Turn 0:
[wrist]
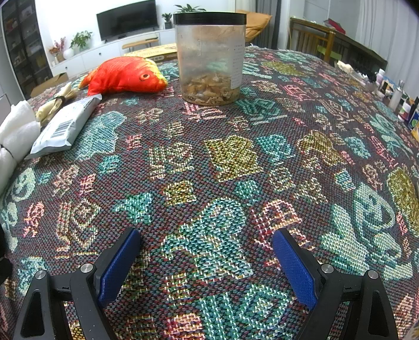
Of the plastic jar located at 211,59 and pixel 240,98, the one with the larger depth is pixel 240,98.
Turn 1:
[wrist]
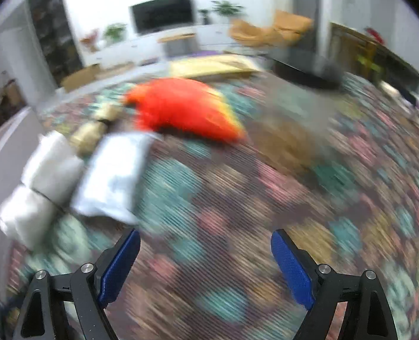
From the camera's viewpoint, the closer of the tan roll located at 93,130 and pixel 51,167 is pixel 51,167.
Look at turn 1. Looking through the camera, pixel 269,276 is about 129 mm away.
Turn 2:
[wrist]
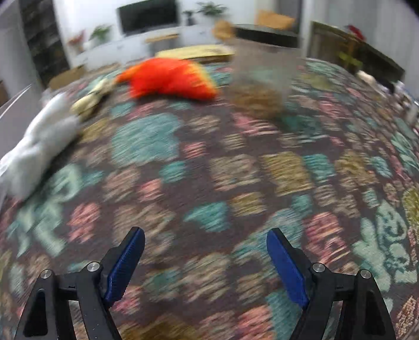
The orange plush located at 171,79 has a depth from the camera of 241 mm.
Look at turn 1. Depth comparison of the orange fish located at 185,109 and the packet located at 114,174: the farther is the orange fish.
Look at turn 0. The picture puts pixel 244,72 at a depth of 305 mm.
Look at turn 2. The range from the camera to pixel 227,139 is 193 mm.
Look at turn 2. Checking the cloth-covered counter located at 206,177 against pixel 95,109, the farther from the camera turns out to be pixel 95,109.
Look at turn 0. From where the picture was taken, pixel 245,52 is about 427 mm away.
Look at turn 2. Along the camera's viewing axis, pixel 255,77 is 190 mm out.
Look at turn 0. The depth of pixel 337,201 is 129 mm.
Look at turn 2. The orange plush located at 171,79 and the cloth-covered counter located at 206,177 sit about 169 mm from each other.
